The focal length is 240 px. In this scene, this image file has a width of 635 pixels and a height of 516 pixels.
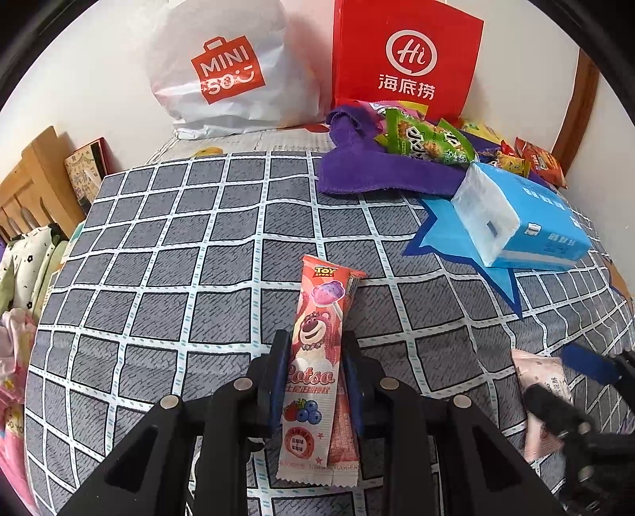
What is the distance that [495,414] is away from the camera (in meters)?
0.090

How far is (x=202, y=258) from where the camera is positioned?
155 millimetres

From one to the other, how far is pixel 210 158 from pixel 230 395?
0.240 metres

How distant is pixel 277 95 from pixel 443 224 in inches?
10.94

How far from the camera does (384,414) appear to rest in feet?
0.222

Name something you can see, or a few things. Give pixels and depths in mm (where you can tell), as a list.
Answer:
- red paper bag (404, 59)
- long pink Lotso candy packet (317, 349): 102 mm
- checked bedspread (166, 278): 144 mm
- purple towel (373, 170): 182 mm
- white Miniso bag (222, 71)

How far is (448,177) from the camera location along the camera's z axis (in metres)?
0.190

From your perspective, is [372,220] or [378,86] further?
[378,86]

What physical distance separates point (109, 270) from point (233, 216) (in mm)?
114

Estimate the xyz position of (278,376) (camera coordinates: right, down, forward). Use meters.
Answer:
(-0.013, 0.037, 0.084)

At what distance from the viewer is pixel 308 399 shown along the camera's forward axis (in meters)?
0.089

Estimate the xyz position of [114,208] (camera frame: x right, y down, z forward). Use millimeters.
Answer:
(-209, -71, 186)

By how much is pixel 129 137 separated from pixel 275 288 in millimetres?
607

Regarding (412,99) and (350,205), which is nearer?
(350,205)

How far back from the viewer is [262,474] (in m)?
0.080

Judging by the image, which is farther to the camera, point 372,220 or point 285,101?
point 285,101

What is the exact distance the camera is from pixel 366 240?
0.171 m

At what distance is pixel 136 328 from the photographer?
0.387 feet
